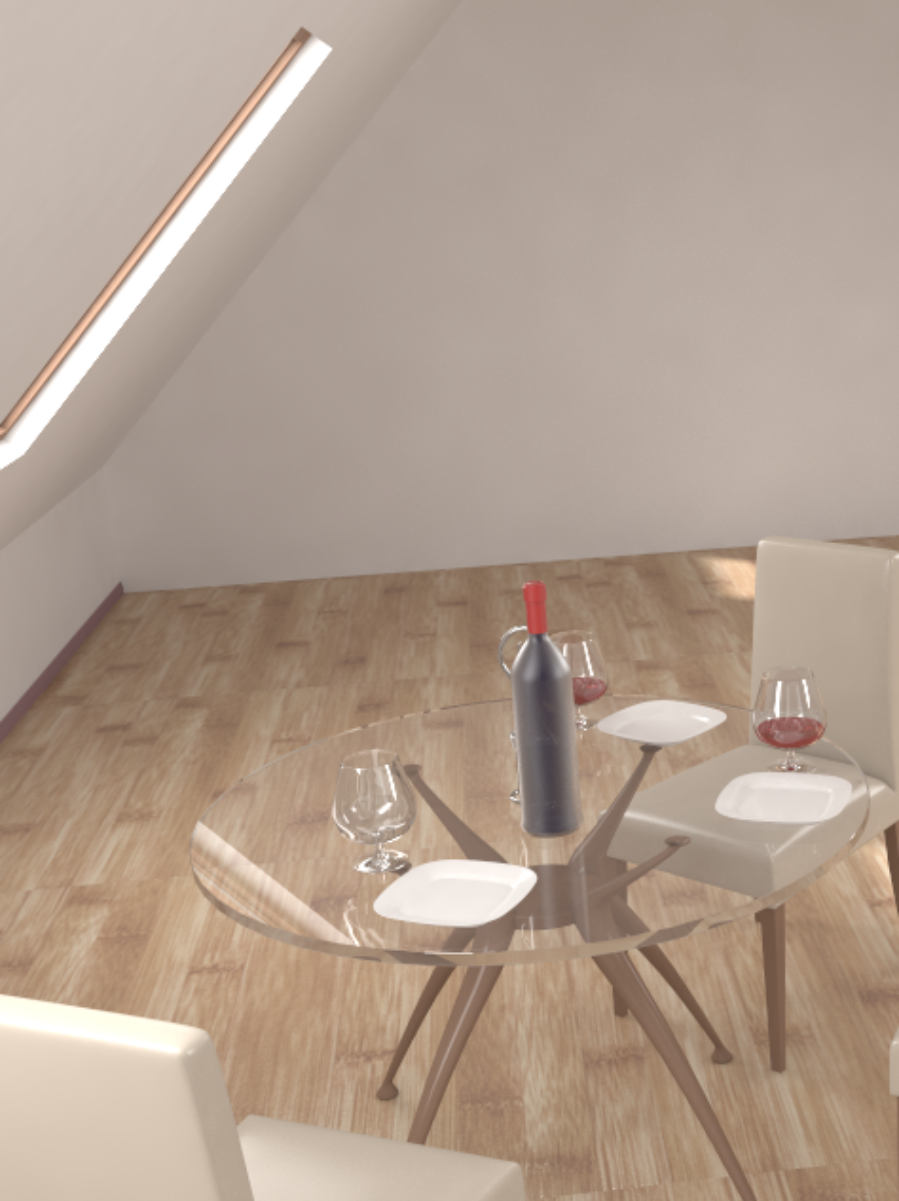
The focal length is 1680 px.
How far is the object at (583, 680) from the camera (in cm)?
339.1
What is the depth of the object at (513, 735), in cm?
298.4
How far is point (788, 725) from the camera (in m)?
3.024
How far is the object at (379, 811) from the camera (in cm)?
276.0
